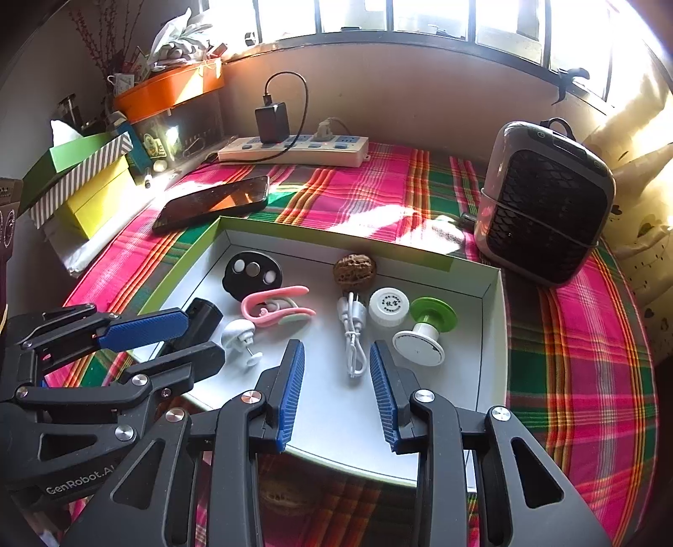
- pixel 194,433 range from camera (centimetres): 6
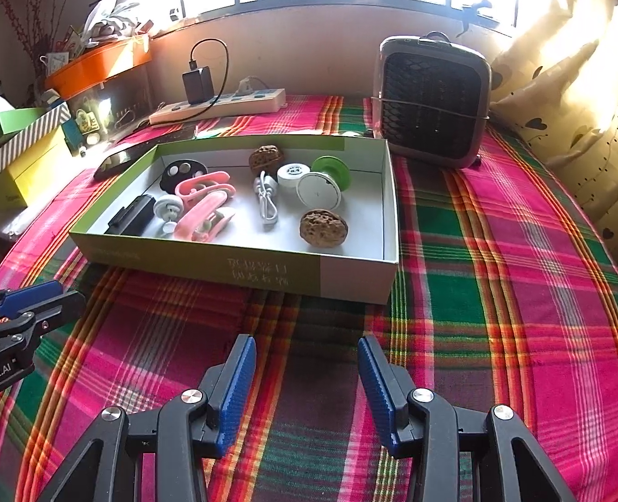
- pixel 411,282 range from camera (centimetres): 17
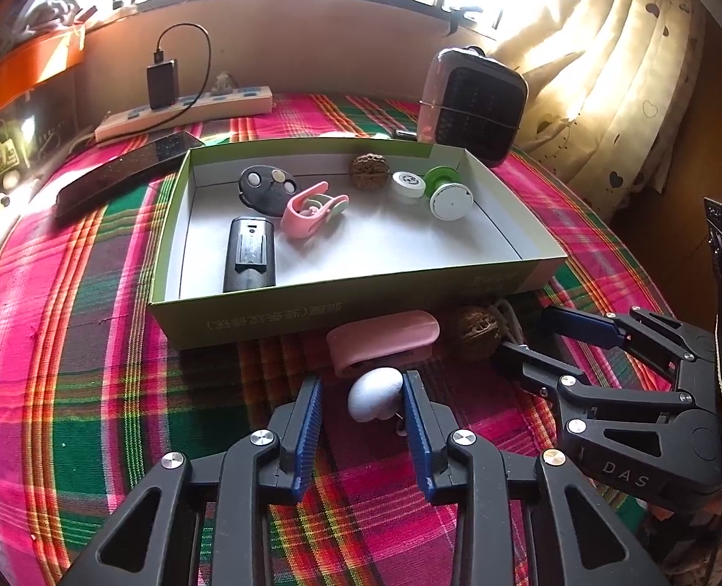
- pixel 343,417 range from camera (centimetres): 12
